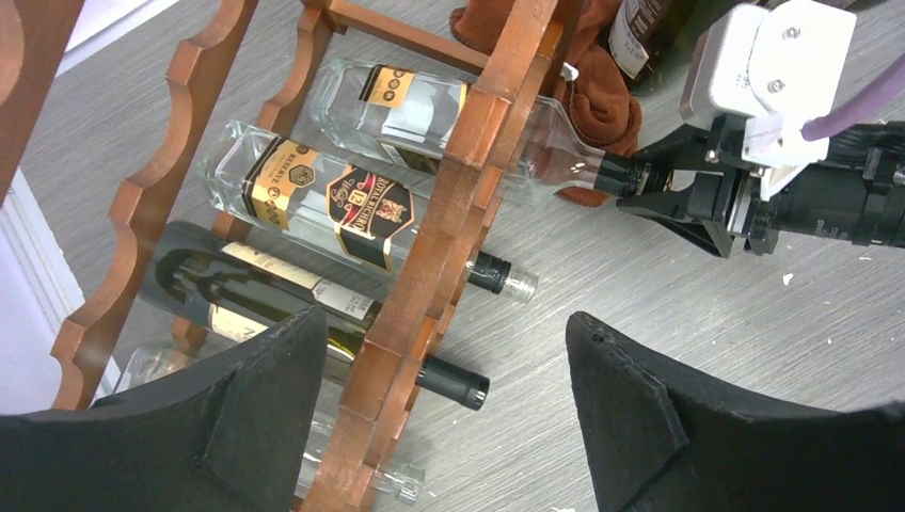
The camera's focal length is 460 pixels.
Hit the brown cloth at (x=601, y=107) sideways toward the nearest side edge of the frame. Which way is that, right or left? right
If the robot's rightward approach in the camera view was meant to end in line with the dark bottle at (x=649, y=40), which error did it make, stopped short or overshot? stopped short
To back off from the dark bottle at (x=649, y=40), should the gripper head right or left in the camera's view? left
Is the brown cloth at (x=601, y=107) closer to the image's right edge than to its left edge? yes
